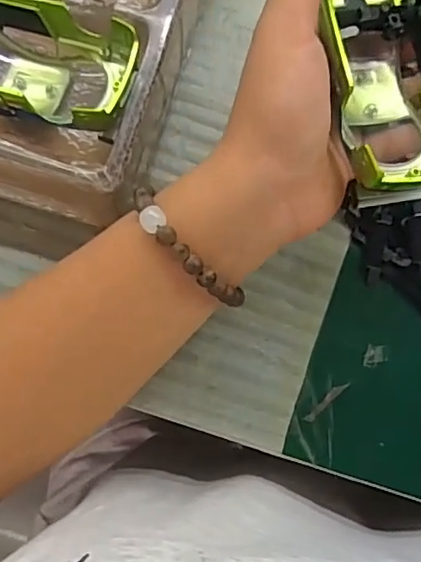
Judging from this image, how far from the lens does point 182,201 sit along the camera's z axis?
0.227 metres

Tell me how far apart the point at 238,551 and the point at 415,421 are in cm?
13.7

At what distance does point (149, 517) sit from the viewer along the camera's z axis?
0.792 ft

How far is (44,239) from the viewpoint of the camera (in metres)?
0.302

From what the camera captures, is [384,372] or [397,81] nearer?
[397,81]

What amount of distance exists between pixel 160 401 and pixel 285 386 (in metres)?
0.067

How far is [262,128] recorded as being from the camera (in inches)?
8.50

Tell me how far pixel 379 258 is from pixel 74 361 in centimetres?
16.9

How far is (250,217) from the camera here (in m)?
0.229

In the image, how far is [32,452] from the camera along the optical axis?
25.0cm

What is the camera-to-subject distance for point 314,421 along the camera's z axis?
30.1 cm

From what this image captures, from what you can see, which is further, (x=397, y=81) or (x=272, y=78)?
(x=397, y=81)

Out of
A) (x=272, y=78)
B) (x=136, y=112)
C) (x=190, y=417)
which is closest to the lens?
(x=272, y=78)

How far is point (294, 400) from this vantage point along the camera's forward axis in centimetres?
30.2

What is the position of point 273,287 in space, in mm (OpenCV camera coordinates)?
(34, 4, 307)

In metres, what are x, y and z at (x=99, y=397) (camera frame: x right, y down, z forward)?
(-0.051, 0.054, 0.259)

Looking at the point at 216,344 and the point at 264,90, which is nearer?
the point at 264,90

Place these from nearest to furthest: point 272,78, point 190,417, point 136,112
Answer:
point 272,78
point 136,112
point 190,417

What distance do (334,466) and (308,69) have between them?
19.7 cm

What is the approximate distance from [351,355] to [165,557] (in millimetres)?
149

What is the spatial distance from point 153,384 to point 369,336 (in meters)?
0.118

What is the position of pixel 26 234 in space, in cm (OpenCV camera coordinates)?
(-9.9, -2.5, 30.2)

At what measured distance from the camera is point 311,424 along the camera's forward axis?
0.300m
